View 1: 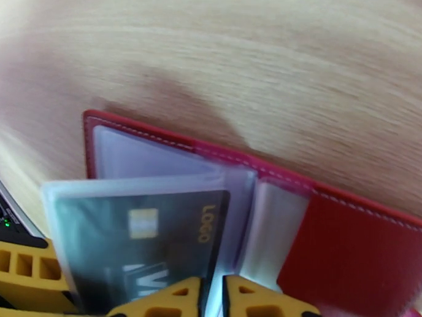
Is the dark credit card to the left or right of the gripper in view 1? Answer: left
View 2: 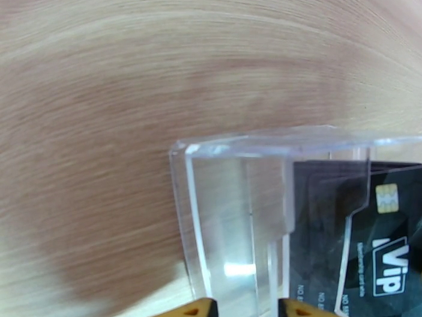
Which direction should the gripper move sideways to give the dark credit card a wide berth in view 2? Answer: left
